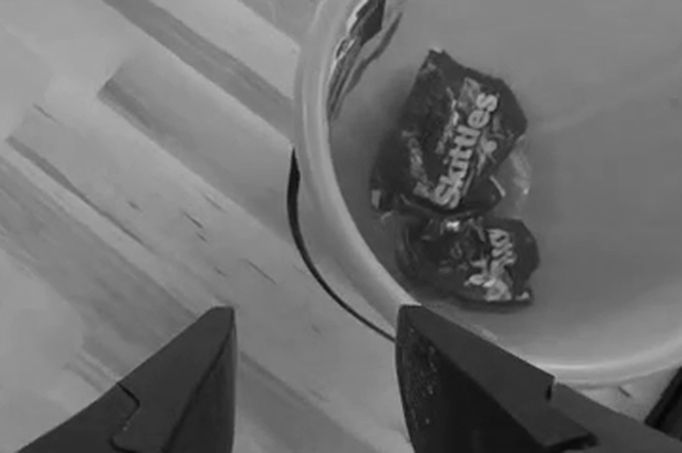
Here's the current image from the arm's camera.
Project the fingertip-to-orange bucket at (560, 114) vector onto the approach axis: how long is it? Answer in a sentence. Projected onto the approach axis, the distance from the fingertips to the orange bucket at (560, 114) comes to 197 mm.
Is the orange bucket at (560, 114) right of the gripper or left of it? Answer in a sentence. In this image, the orange bucket at (560, 114) sits on the gripper's right.
